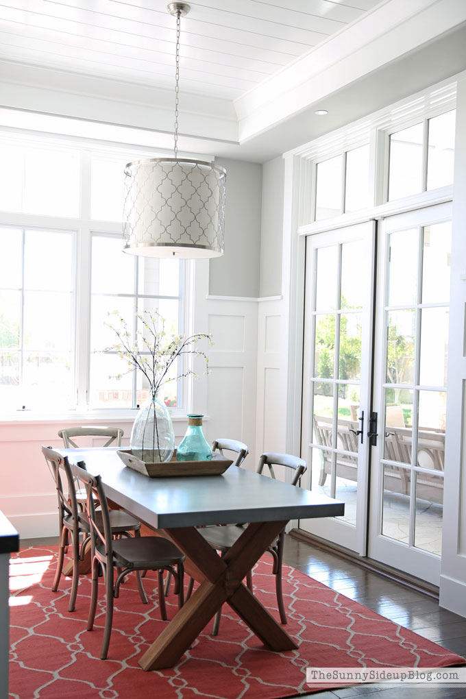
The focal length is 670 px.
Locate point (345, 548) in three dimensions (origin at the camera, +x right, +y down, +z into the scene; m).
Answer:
(0.85, 1.50, 5.01)

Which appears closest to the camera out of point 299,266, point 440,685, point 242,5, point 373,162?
point 440,685

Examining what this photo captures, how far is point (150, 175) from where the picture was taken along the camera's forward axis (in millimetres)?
3422

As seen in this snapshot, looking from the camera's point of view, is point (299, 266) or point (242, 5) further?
point (299, 266)

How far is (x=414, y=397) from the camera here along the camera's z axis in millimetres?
4371

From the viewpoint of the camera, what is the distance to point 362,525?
480cm

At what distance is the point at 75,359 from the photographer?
5.56 meters

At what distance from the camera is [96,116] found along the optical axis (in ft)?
16.8

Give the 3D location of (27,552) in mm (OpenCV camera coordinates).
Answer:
(-1501, 1481, 4855)

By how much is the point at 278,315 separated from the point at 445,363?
1972mm

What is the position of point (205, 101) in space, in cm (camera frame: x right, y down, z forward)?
(-22, -201, 539)

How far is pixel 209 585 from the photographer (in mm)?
3131

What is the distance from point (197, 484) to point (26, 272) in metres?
2.86

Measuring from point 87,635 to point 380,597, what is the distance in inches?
70.2

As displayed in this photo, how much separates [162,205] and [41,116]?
2180mm

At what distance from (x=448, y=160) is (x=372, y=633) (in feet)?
9.24

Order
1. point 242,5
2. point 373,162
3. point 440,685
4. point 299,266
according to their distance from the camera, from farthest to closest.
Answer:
point 299,266, point 373,162, point 242,5, point 440,685

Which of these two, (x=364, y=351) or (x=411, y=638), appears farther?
(x=364, y=351)

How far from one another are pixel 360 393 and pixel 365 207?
1354 mm

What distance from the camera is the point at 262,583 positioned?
434 cm

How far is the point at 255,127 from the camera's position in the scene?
5309 millimetres

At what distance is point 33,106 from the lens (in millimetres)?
4898
